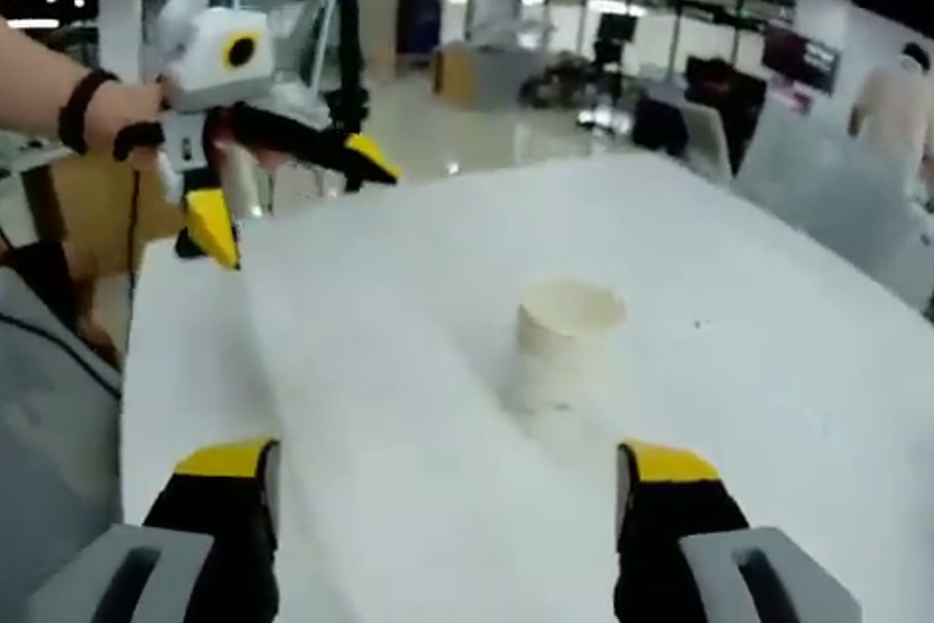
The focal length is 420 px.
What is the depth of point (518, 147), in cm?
379.7
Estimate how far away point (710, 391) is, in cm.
33.1
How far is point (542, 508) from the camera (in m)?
0.246
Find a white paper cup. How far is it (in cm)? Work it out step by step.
Position in the image: (567, 317)
Edges: (516, 342), (608, 352)
Size in the image = sqrt((608 - 516)^2 + (352 - 342)^2) = 93 px
Physical size: about 6.1 cm
Depth = focal length * physical size / size in the image = 420 * 6.1 / 93 = 27.5 cm
